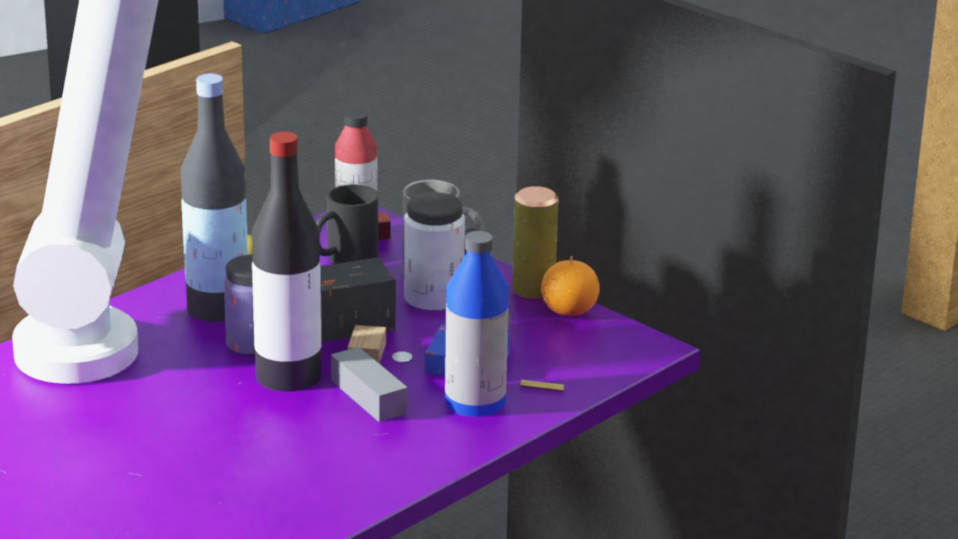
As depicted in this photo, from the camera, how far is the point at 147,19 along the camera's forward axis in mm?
2479

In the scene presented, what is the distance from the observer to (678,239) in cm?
316.3

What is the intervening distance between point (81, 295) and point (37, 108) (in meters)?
0.47

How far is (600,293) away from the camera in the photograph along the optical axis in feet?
10.85

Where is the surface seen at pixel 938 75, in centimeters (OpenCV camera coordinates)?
(82.5, -34.7, 412.0)

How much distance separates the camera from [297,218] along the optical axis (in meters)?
2.55

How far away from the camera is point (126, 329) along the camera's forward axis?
268.0cm

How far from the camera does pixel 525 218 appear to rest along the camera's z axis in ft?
9.15

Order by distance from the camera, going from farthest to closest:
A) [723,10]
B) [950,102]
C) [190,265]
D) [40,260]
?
1. [723,10]
2. [950,102]
3. [190,265]
4. [40,260]

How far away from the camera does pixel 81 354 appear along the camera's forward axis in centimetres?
262.5

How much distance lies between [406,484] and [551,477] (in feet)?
3.53

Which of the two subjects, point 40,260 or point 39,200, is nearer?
point 40,260

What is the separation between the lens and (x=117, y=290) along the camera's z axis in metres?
3.17

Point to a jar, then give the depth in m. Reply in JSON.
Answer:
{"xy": [432, 248], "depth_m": 2.761}

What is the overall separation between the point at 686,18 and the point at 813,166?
262 mm

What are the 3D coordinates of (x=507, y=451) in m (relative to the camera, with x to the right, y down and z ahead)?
(0.031, 0.199, 2.522)

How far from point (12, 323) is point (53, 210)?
0.52 meters

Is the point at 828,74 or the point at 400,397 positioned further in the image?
the point at 828,74
